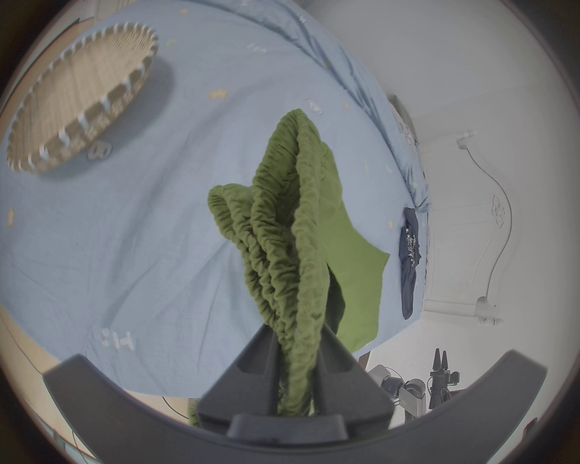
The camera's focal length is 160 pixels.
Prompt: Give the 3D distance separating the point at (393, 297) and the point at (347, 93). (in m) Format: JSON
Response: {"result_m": 0.794}

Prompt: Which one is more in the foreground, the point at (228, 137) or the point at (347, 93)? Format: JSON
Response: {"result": "point at (228, 137)"}

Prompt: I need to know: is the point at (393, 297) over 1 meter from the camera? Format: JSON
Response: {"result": false}

